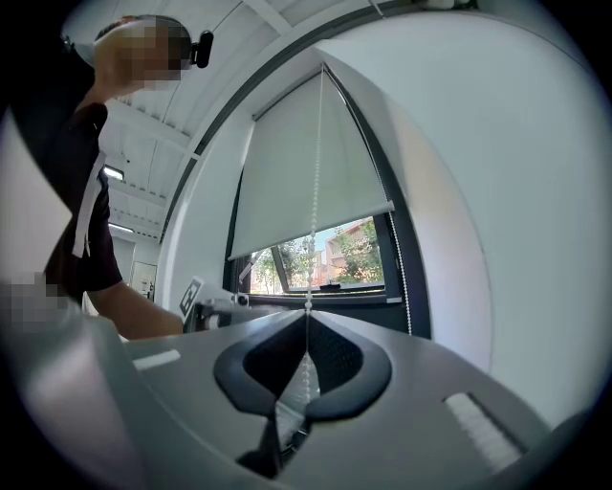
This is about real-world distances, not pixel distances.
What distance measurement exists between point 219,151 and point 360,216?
90.8cm

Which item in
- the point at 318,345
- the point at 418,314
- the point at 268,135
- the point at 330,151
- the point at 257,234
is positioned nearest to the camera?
the point at 318,345

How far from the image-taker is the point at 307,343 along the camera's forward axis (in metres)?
0.10

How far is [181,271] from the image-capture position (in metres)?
0.47

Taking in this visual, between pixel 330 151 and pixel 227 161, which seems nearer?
pixel 330 151

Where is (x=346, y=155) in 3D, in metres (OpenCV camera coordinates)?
(0.105, -0.260, 0.387)

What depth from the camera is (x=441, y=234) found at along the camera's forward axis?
212 millimetres

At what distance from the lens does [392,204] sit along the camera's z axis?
0.29 m

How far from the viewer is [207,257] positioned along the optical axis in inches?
22.27

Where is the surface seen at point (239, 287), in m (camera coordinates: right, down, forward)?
(-0.341, 0.213, 0.626)

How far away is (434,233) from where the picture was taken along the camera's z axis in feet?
0.72

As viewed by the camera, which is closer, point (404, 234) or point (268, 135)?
point (404, 234)

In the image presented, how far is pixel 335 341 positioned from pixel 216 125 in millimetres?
1976

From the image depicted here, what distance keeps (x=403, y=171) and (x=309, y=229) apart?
276 mm

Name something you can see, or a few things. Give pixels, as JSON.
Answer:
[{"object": "beads", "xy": [315, 192]}]

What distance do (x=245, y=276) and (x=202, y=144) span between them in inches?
70.58

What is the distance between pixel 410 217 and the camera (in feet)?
0.84

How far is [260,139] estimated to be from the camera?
0.77 m
